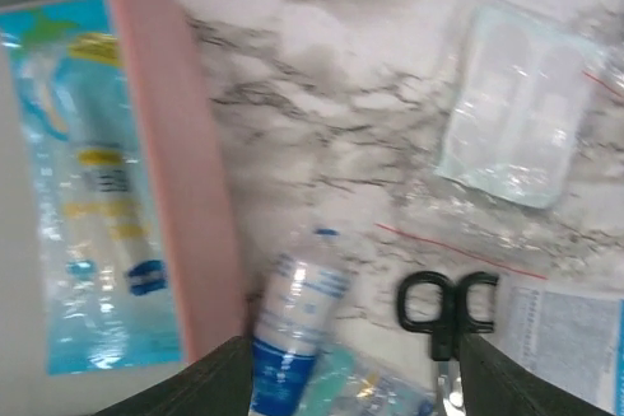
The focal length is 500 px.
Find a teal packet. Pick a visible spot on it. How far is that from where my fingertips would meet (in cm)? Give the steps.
Where the fingertips would meet: at (354, 348), depth ≈ 14.9 cm
Teal packet: at (107, 291), depth ≈ 24.5 cm
Forward = object depth − fingertip depth = 24.5 − 14.9 = 9.6 cm
Right of the fingertips ≈ -12.6 cm
Down from the fingertips ≈ -1.5 cm
Distance = √(forward² + right² + down²) = √(9.6² + (-12.6)² + (-1.5)²) = 15.9 cm
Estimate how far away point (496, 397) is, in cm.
10.3
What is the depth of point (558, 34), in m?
0.249
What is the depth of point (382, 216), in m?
0.262
